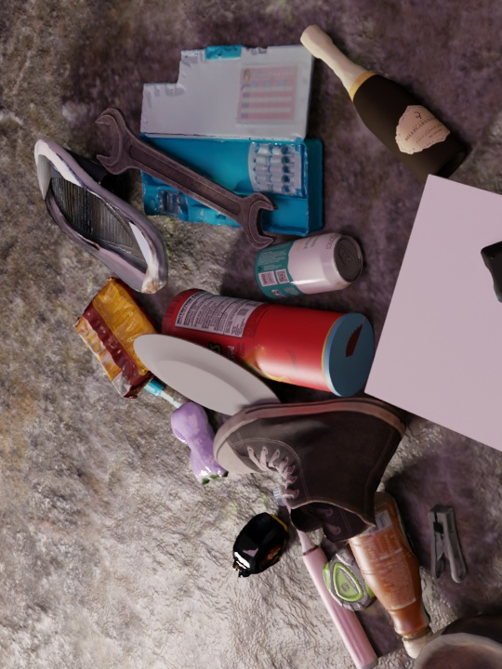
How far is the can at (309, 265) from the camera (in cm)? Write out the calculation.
Edges: (254, 274), (363, 256)
Real size across the view ≈ 10.8 cm
Apparent size = √((363 - 254)² + (274 - 256)²) = 110 px
Focal length ≈ 850 px
Depth = focal length × real size / apparent size = 850 × 10.8 / 110 = 83.5 cm
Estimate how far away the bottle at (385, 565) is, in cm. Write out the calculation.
Edges: (375, 495), (429, 639)
Real size across the view ≈ 15.6 cm
Apparent size = √((429 - 375)² + (639 - 495)²) = 154 px
Depth = focal length × real size / apparent size = 850 × 15.6 / 154 = 86.1 cm
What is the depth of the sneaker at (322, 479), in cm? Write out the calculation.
Edges: (213, 440), (401, 440)
Real size across the view ≈ 18.9 cm
Apparent size = 401 - 213 = 188 px
Depth = focal length × real size / apparent size = 850 × 18.9 / 188 = 85.5 cm
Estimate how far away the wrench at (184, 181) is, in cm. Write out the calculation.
Edges: (108, 133), (285, 236)
Real size across the view ≈ 21.4 cm
Apparent size = √((285 - 108)² + (236 - 133)²) = 205 px
Depth = focal length × real size / apparent size = 850 × 21.4 / 205 = 88.7 cm
